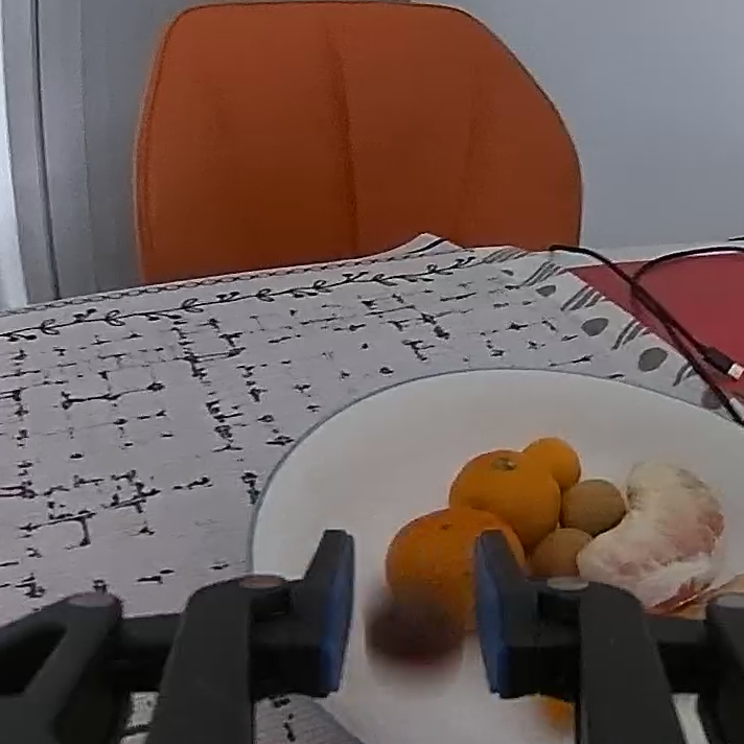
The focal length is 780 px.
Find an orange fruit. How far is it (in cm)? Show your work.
Pixel: (427, 560)
Edge pixels: (421, 596), (489, 514)
Apparent span = sqrt((489 - 421)**2 + (596 - 514)**2) = 107 px
True span ~ 3.2 cm
Distance = focal length * true span / apparent span = 780 * 3.2 / 107 = 23.3 cm
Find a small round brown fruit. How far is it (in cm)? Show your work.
Pixel: (596, 504)
Edge pixels: (561, 507), (626, 507)
Apparent span = 626 - 561 = 65 px
True span ~ 2.3 cm
Distance = focal length * true span / apparent span = 780 * 2.3 / 65 = 27.6 cm
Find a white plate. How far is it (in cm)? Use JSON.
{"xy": [375, 466], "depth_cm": 27.3}
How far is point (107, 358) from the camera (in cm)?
36.3
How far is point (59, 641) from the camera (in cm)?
8.2
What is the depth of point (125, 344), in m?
0.385
